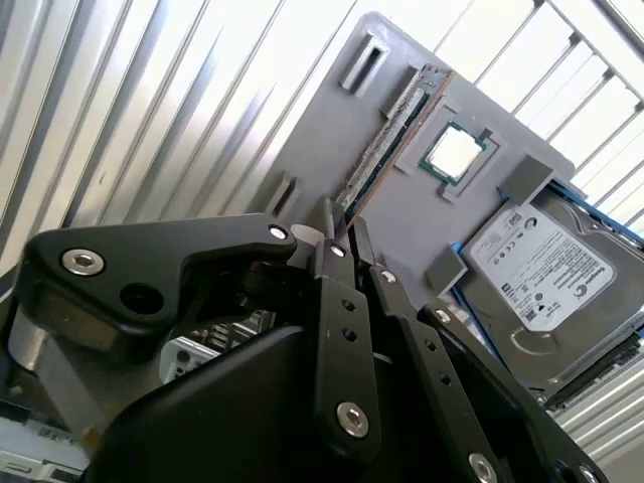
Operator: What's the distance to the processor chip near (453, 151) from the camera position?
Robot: about 28.8 cm
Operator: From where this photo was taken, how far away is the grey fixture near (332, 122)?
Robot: about 28.6 cm
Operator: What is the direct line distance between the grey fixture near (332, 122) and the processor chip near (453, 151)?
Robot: about 9.0 cm
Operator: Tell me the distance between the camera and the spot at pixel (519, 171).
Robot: about 29.9 cm
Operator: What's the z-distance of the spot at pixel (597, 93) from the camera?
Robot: about 29.1 cm
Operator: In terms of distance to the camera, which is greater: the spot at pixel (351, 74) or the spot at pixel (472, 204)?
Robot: the spot at pixel (472, 204)
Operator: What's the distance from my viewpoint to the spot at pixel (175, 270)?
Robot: about 7.6 cm
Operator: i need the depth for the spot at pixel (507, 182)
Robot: about 30.6 cm
